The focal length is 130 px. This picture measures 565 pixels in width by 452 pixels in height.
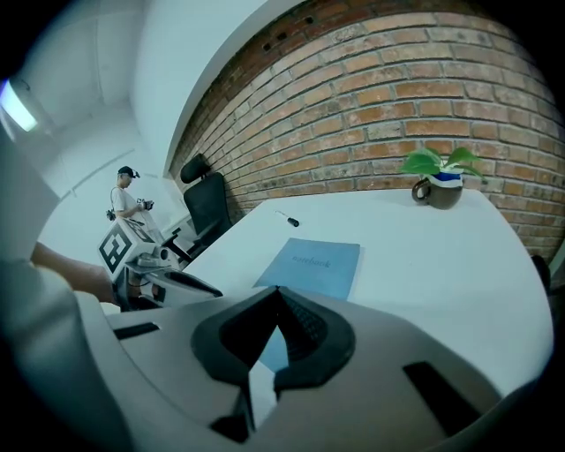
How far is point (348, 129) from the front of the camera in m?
0.372

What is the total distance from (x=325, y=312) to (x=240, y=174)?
88.7 cm

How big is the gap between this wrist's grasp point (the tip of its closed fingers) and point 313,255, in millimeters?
143

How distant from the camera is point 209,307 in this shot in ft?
0.215

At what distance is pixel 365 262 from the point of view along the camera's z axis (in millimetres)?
187

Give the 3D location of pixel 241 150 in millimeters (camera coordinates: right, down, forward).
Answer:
(-222, -410, 697)

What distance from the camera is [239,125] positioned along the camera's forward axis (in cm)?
60.0

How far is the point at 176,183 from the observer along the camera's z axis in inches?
73.33

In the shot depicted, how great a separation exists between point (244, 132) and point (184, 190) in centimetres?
170.6

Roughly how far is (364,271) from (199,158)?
1220 mm

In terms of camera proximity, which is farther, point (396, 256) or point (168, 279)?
point (396, 256)

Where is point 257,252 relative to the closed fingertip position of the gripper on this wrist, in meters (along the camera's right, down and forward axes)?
(-0.049, 0.022, 0.209)

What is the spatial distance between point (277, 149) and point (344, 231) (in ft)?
1.629

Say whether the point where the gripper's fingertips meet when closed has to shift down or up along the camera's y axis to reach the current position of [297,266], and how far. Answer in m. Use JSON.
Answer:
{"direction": "down", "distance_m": 0.025}

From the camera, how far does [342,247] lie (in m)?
0.219

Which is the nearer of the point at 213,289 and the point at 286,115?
the point at 213,289

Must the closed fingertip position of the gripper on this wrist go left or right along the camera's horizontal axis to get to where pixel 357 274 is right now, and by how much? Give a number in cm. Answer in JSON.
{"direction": "right", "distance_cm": 12.3}

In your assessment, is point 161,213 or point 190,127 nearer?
point 190,127

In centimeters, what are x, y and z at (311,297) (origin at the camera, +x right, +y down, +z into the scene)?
(2.2, 5.4, 8.8)

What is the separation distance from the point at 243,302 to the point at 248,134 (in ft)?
2.438

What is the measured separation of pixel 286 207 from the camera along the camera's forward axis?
0.482m

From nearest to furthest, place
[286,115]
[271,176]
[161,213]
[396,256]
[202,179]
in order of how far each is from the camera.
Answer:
[396,256], [286,115], [271,176], [202,179], [161,213]

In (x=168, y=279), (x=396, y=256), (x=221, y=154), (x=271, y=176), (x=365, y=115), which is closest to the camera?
(x=168, y=279)

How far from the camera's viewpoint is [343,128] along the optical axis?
37.9 cm

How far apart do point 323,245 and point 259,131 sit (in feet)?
1.989

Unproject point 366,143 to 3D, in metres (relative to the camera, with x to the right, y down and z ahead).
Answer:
(0.291, -0.265, 0.366)

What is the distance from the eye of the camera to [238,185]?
90.7 cm
